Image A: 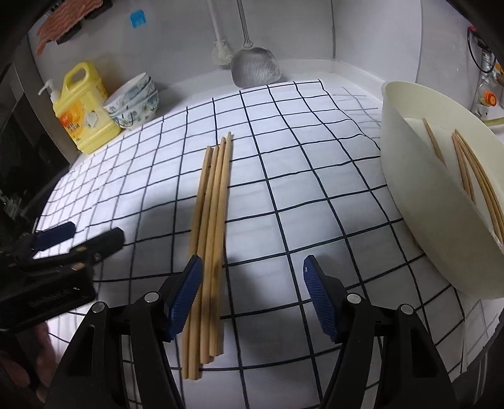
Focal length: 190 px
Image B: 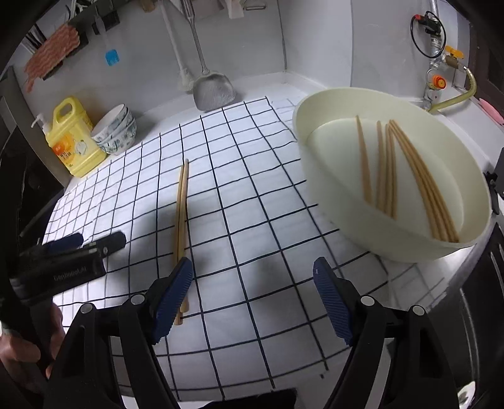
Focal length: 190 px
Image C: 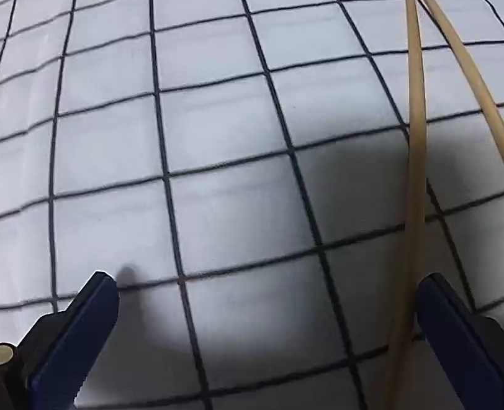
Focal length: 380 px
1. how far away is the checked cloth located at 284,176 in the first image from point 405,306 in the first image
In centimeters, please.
15.2 centimetres
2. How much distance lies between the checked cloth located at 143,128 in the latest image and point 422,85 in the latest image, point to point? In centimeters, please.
12.0 centimetres
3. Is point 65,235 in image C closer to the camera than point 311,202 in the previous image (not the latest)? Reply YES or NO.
YES
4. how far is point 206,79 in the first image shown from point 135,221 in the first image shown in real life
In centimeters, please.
36.5 centimetres
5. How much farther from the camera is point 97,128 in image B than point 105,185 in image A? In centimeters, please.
9.9 centimetres
